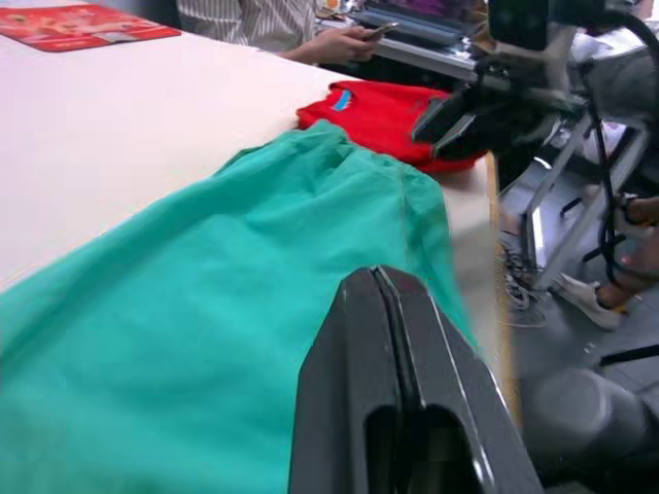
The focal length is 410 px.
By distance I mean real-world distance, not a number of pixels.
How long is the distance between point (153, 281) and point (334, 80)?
534 mm

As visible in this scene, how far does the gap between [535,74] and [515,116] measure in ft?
0.100

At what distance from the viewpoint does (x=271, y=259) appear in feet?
0.826

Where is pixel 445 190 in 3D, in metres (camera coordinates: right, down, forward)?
(0.119, -0.057, 0.408)

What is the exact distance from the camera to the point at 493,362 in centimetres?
24.0

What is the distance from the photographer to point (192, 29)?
37.17 inches

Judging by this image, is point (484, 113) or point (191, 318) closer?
point (191, 318)

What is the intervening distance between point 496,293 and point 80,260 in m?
0.267

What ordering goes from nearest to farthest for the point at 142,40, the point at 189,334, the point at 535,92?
the point at 189,334 → the point at 535,92 → the point at 142,40

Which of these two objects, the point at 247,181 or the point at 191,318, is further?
the point at 247,181

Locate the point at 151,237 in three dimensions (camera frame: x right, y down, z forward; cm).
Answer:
(-10.3, -0.6, 23.5)

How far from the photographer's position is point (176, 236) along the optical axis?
246 millimetres

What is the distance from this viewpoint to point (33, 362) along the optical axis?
0.176 m

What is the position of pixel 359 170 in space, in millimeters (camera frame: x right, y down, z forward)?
(25, -60, 316)

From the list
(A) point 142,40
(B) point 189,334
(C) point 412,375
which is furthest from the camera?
(A) point 142,40

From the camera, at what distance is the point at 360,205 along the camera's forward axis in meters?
0.287

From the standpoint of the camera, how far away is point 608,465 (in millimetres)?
334

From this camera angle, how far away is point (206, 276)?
0.231 meters

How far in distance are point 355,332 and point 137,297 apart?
0.588 feet

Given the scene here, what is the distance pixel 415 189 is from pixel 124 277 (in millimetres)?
209

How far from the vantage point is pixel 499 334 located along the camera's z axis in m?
0.264

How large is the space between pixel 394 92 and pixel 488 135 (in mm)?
308
